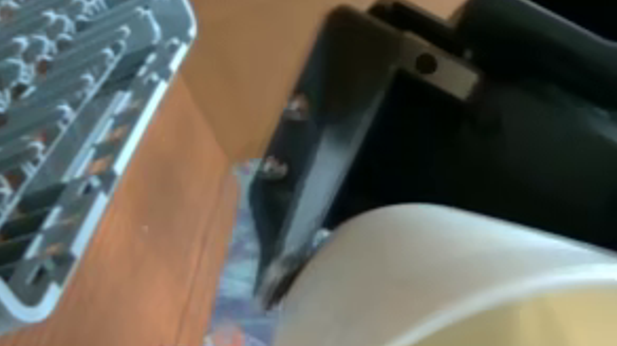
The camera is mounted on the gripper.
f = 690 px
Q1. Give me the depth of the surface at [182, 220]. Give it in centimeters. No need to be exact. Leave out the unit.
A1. 79

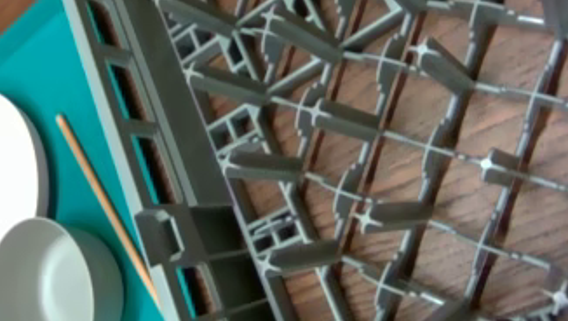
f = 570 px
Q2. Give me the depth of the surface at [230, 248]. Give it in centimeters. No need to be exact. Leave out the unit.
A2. 35

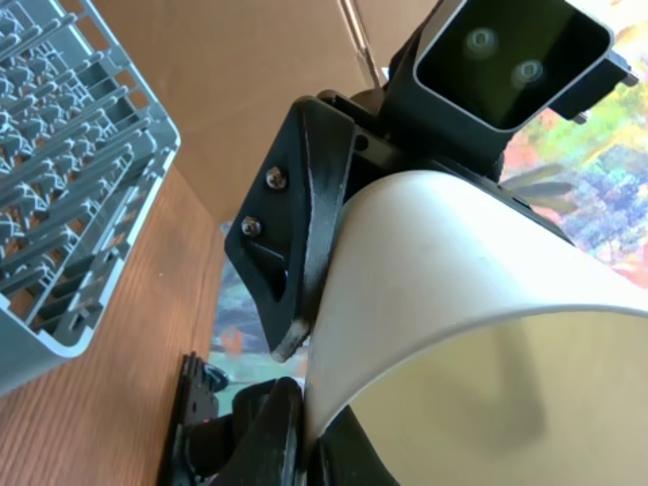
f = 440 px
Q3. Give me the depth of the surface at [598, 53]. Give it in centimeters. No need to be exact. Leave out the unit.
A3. 12

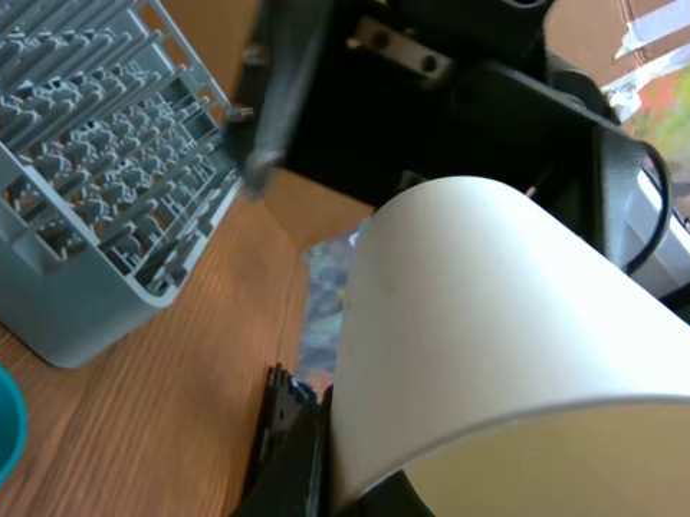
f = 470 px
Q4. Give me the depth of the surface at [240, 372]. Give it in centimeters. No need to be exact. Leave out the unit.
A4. 58

